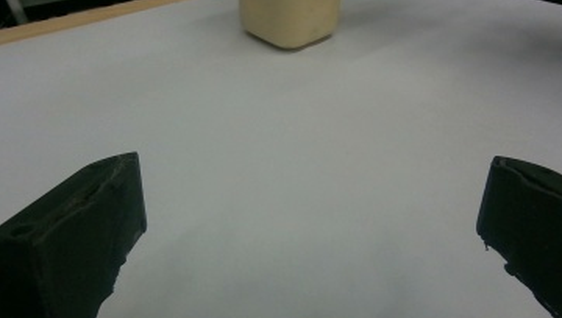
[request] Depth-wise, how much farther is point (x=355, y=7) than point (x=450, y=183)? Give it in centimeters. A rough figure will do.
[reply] 22
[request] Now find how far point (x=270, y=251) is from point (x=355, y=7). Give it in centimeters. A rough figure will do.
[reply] 37
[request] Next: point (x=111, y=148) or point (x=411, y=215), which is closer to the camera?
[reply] point (x=411, y=215)
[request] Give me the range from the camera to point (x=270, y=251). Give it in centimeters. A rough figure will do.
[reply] 17
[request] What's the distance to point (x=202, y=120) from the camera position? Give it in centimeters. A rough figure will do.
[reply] 25
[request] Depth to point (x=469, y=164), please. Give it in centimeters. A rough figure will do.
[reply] 22
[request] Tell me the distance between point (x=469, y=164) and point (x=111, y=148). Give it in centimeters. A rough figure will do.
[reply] 24
